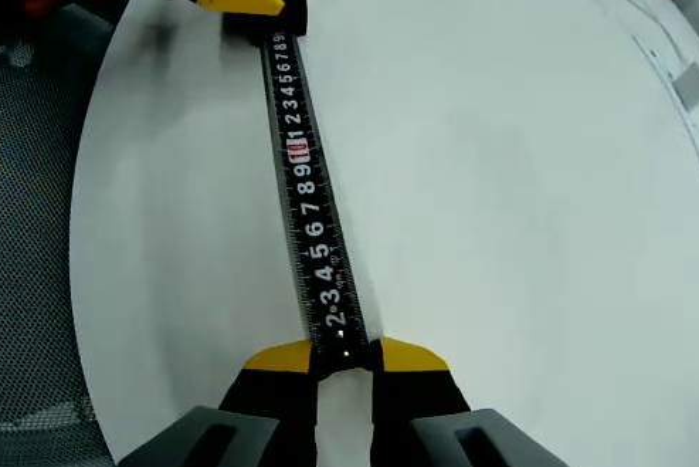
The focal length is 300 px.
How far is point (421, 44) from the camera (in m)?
0.172
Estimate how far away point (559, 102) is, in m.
0.156
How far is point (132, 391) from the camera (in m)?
0.112
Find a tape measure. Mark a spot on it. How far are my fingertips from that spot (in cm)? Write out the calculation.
Where the fingertips would meet: at (353, 330), depth ≈ 12.5 cm
Tape measure: at (329, 298), depth ≈ 10.9 cm
Forward = object depth - fingertip depth = 10.9 - 12.5 = -1.6 cm
Right of the fingertips ≈ -1.0 cm
Down from the fingertips ≈ -2.2 cm
Distance = √(forward² + right² + down²) = √((-1.6)² + (-1.0)² + (-2.2)²) = 2.9 cm
